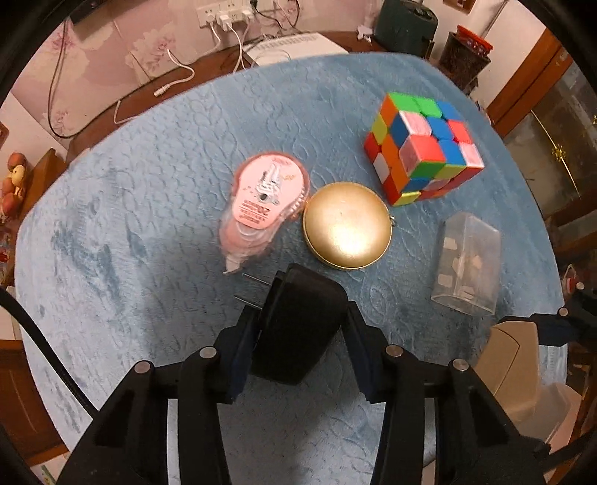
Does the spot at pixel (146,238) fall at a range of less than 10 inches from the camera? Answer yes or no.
Yes
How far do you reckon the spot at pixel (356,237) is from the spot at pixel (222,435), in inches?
Somewhere around 6.1 inches.
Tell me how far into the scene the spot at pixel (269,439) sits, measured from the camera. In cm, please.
About 11.0 centimetres.
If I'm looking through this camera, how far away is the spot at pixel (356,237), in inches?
It's roughly 4.9 inches from the lens.
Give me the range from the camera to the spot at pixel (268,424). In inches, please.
It's about 4.4 inches away.
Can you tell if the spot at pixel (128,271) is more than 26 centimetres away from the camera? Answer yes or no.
No
